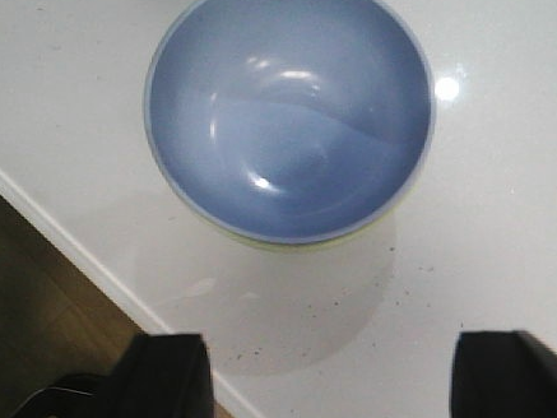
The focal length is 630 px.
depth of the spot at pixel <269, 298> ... 13.1 inches
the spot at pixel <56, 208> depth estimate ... 14.2 inches
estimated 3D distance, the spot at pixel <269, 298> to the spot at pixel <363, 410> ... 2.9 inches
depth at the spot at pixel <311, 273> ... 13.2 inches
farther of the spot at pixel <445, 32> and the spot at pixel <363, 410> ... the spot at pixel <445, 32>
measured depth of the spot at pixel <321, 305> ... 12.9 inches
